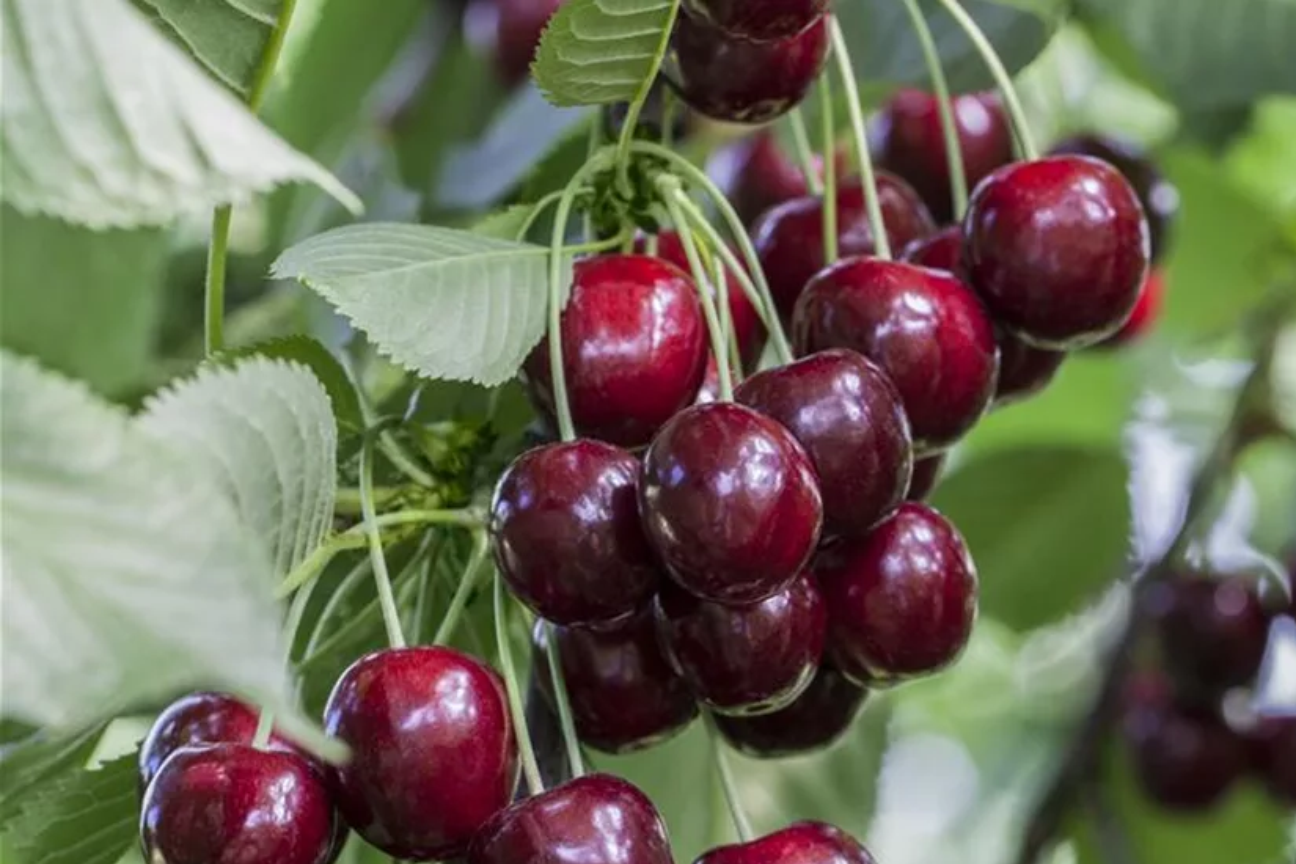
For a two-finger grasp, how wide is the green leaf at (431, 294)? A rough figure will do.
roughly 0.02 m
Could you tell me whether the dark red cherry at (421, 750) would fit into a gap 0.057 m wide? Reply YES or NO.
YES
